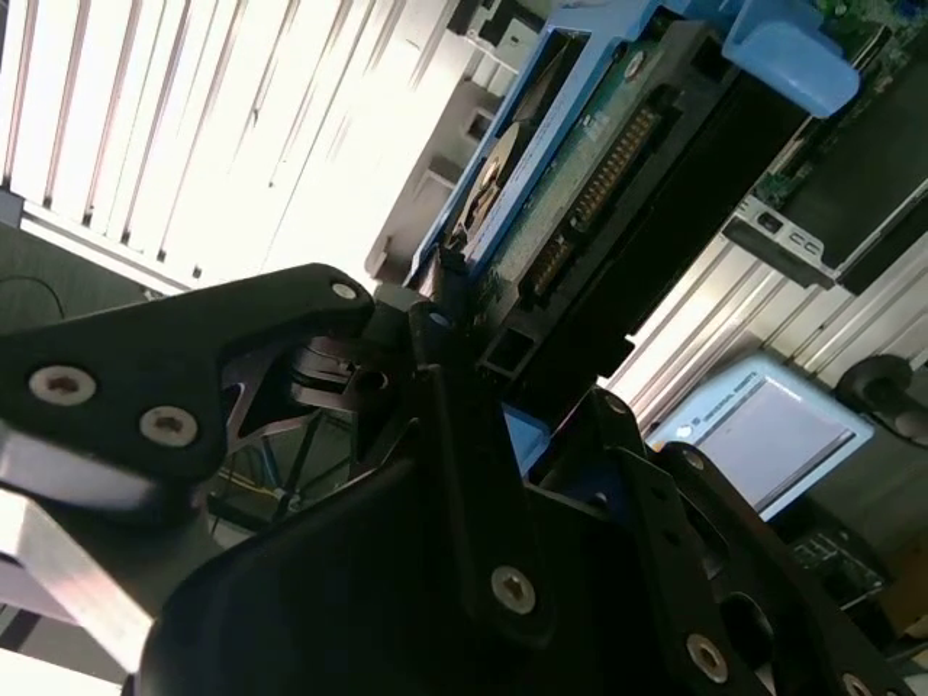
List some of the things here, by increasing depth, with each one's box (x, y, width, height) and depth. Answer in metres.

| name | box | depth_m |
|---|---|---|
| green circuit board | [478, 41, 183, 261] | 0.116 |
| green circuit board | [754, 0, 174, 209] | 0.420 |
| blue framed display screen | [648, 355, 225, 164] | 0.682 |

